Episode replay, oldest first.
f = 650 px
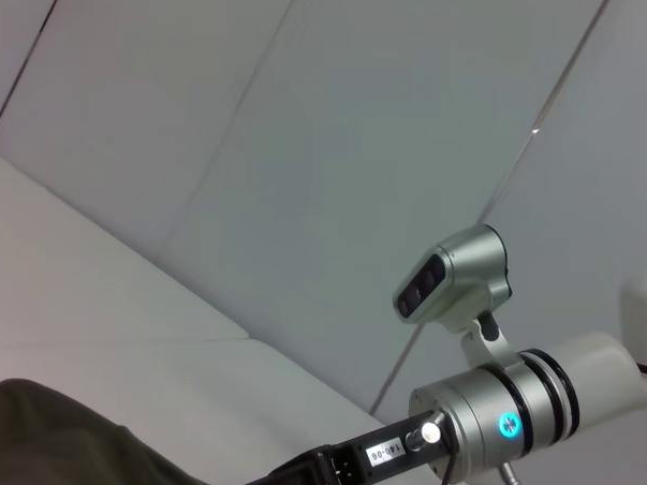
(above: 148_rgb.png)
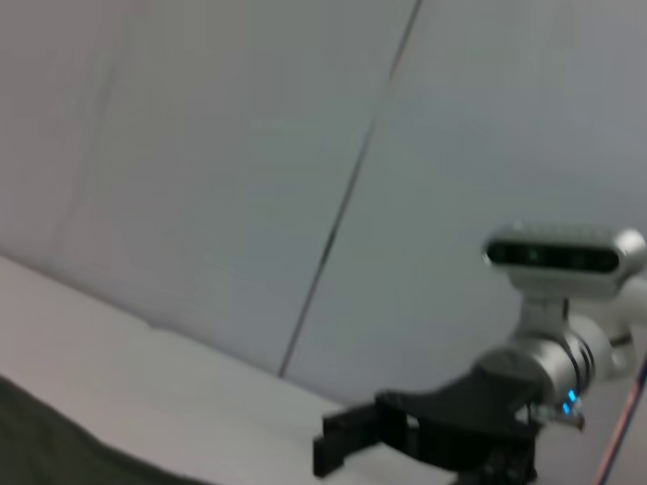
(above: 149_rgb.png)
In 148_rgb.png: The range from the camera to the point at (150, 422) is 50.0 cm.
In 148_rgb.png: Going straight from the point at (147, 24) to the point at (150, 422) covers 71.1 cm.
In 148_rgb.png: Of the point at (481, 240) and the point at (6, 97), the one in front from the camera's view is the point at (481, 240).
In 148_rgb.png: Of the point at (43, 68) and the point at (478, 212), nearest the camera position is the point at (478, 212).
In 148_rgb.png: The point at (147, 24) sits 101.1 cm from the camera.
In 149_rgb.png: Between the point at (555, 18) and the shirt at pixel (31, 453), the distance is 71.0 cm.
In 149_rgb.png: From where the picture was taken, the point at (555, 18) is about 78.4 cm away.
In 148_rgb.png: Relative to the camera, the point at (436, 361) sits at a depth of 81.6 cm.
